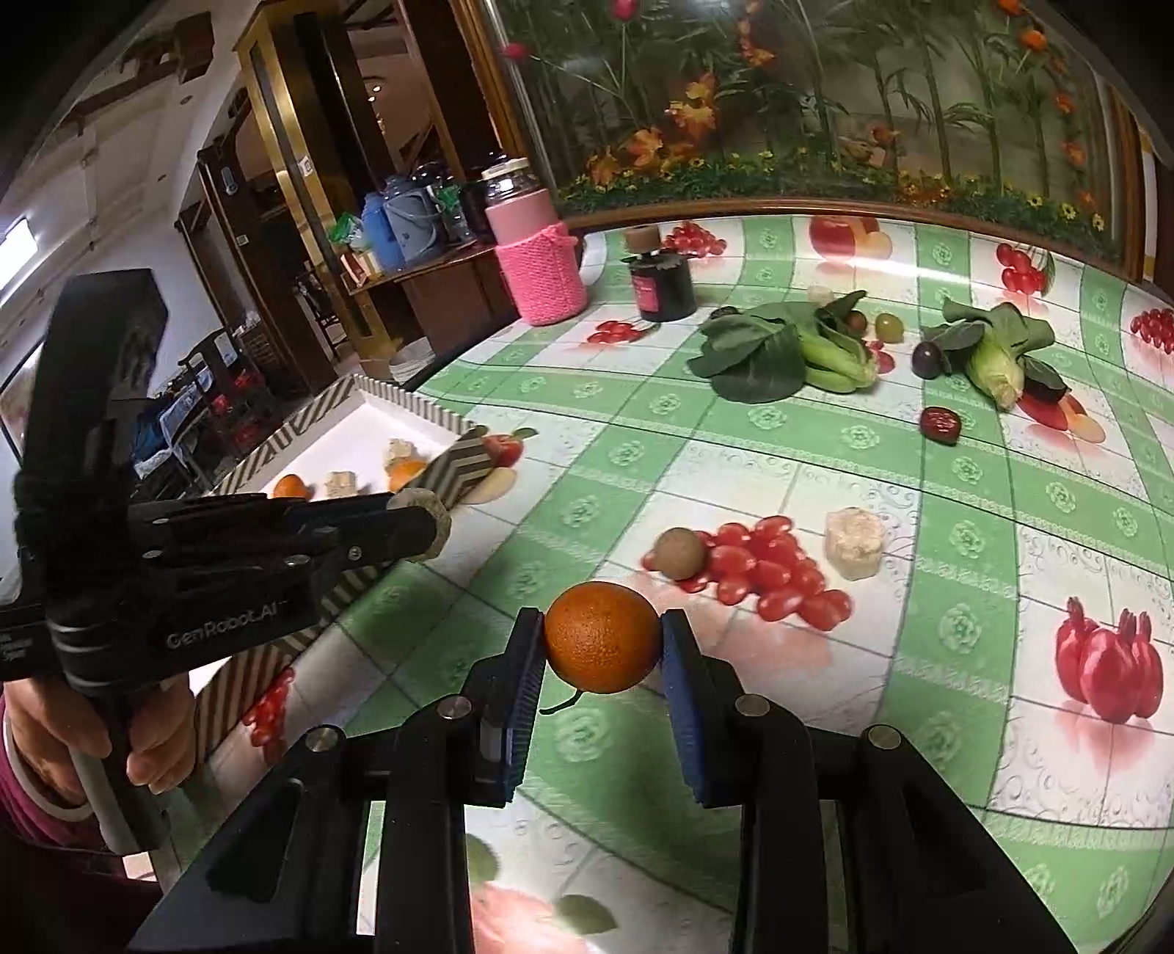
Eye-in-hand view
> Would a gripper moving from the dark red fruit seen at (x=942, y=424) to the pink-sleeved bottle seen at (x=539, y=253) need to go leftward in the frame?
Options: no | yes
yes
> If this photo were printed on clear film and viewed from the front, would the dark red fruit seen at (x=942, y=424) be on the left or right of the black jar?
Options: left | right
right
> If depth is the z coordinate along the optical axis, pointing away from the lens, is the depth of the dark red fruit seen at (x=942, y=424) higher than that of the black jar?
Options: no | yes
no
